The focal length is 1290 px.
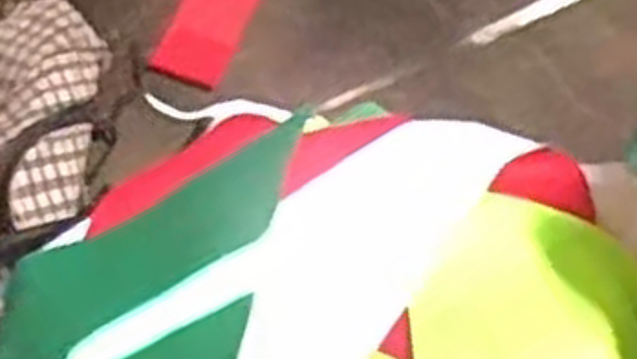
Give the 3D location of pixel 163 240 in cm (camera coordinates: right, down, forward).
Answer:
(-8.2, 3.2, 67.9)

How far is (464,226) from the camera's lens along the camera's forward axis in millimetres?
652

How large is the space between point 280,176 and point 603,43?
55.0 centimetres

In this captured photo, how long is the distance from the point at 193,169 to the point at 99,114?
44.4cm

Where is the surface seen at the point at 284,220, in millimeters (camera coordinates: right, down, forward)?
(-17, 21, 658)

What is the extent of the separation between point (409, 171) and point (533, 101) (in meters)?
0.491

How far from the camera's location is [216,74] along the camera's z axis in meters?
1.165

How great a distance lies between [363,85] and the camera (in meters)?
1.182

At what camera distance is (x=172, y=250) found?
67.8cm

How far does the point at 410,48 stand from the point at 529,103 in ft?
0.420

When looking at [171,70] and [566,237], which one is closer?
[566,237]

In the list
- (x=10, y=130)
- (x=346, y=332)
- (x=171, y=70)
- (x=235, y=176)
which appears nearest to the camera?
(x=346, y=332)

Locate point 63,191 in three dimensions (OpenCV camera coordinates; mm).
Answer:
(-201, 10, 1004)

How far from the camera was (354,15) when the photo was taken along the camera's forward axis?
48.28 inches

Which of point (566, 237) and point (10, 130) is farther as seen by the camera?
point (10, 130)

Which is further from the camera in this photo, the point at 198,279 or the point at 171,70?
the point at 171,70

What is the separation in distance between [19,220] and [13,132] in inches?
3.54

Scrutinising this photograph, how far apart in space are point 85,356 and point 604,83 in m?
0.640

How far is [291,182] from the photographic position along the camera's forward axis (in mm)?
685

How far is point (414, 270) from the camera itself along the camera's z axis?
2.095 feet

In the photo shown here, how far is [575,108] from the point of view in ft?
3.687

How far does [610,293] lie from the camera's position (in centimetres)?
65.9

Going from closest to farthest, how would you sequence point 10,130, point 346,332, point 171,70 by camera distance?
point 346,332, point 10,130, point 171,70
